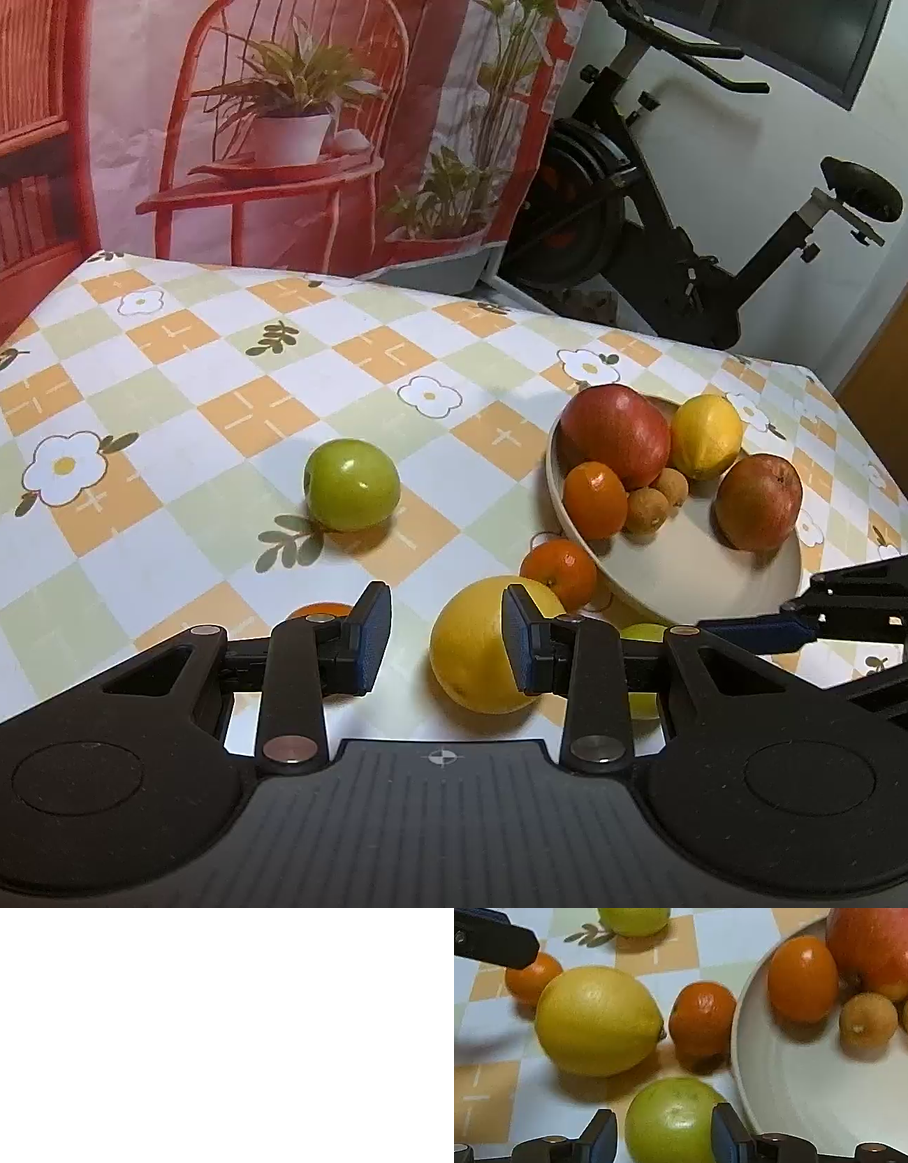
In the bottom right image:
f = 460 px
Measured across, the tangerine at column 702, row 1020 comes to 3.0cm.
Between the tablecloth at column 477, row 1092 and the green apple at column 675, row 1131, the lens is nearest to the green apple.
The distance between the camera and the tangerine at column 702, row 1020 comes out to 21.4cm.
